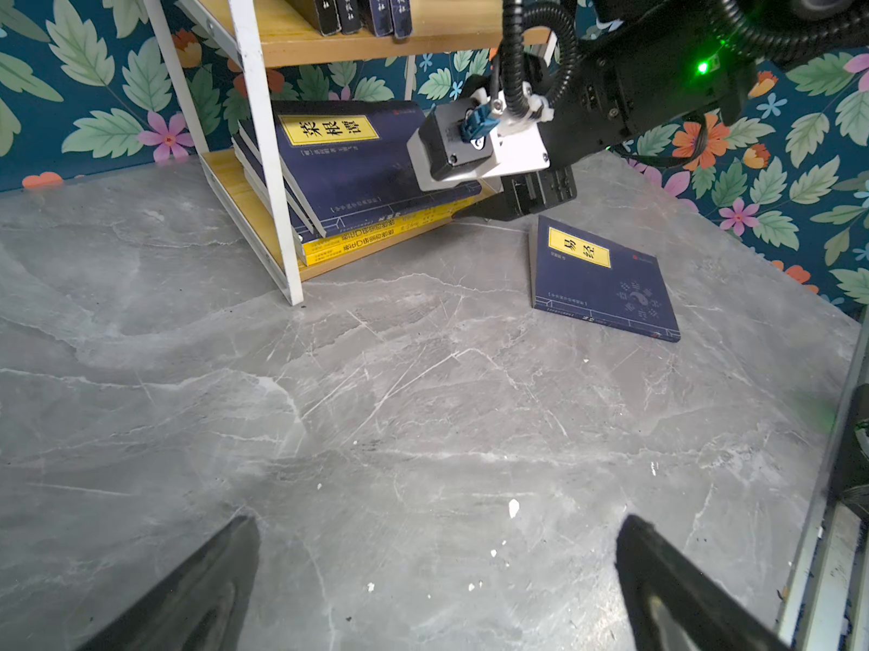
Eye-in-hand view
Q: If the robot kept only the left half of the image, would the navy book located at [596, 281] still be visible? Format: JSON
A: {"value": "no"}
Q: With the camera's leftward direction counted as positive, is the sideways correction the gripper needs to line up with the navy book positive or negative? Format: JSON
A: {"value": "negative"}
